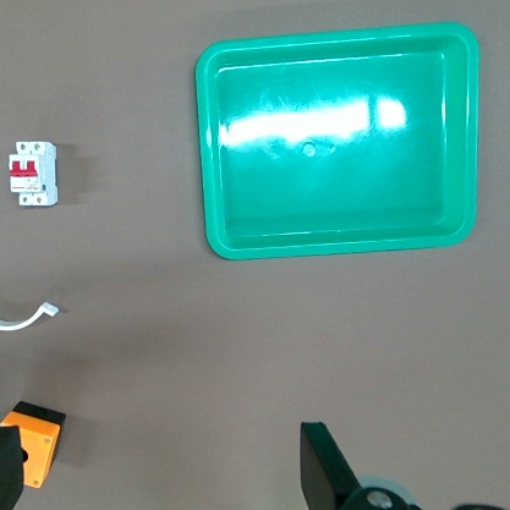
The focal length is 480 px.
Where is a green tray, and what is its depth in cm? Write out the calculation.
Position in the image: (340, 135)
Edge pixels: (200, 151), (476, 132)
Apparent size = √((476 − 200)² + (151 − 132)²) = 277 px
Real size ≈ 33.6 cm
Distance from the camera = focal length × real size / apparent size = 480 × 33.6 / 277 = 58.2 cm
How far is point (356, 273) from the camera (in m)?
0.626
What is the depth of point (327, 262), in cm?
62.5
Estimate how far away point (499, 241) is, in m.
0.610
